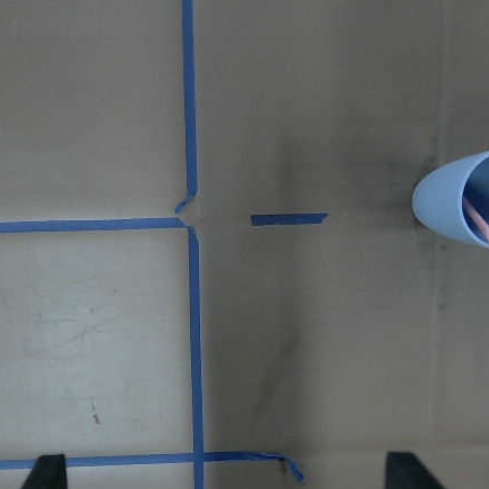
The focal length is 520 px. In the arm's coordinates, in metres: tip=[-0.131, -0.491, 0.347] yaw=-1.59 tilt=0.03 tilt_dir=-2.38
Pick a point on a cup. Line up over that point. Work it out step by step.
Cup: at (485, 200)
Spot straight below the gripper: (194, 286)
Offset right in the picture ~ 0.265 m
Offset up in the picture ~ 0.079 m
Picture right, in the arm's axes = (cos(yaw), sin(yaw)) = (cos(-1.59), sin(-1.59)) = (-0.019, -1.000)
Picture up, in the arm's axes = (-sin(yaw), cos(yaw)) = (1.000, -0.019)
Move = offset right * picture right + offset up * picture up = 0.265 * (-0.019, -1.000) + 0.079 * (1.000, -0.019) = (0.074, -0.267) m
Target = tip + move = (-0.131, -0.491) + (0.074, -0.267) = (-0.057, -0.758) m
Length of the move = sqrt(0.074**2 + (-0.267)**2) = 0.277 m
Lined up already (within 0.02 m)? 0.277 >= 0.02, so no
